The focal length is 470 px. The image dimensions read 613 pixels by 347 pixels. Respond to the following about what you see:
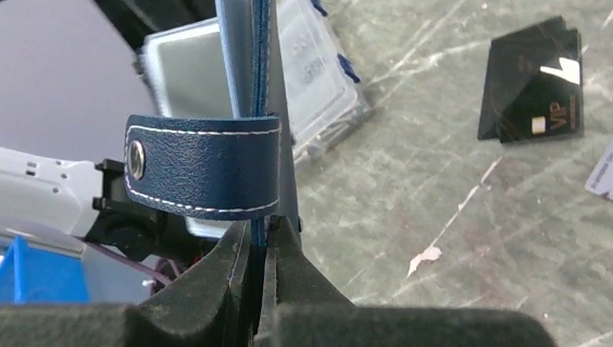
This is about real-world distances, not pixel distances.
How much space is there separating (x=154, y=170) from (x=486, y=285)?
290 millimetres

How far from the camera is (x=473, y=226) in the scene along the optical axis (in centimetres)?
35.6

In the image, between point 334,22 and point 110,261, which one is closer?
point 334,22

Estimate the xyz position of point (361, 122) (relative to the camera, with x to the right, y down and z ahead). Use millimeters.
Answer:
(53, -50, 466)

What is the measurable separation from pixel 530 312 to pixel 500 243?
50 millimetres

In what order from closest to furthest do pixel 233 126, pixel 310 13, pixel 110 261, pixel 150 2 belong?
pixel 233 126, pixel 150 2, pixel 310 13, pixel 110 261

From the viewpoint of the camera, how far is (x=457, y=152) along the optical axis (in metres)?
0.386

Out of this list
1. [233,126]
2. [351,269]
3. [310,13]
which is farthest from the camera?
[310,13]

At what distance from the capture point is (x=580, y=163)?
1.054ft

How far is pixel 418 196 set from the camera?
396 mm

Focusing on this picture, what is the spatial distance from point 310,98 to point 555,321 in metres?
0.279

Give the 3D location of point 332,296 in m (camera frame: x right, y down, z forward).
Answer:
(0.004, 0.021, 0.083)

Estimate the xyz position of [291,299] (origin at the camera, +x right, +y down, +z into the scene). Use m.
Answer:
(-0.003, 0.022, 0.081)

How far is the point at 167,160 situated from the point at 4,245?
30.77 inches

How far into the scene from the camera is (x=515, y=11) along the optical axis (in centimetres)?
39.3

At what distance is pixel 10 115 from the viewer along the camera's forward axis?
2.183 ft

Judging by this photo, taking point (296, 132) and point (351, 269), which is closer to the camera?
point (351, 269)

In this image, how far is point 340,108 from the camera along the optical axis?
0.446m

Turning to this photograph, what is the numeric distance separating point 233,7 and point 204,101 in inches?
3.79

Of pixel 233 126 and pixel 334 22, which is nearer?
pixel 233 126

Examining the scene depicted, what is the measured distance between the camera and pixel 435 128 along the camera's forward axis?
0.407 metres

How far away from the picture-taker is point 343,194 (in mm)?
451

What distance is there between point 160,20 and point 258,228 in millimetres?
132
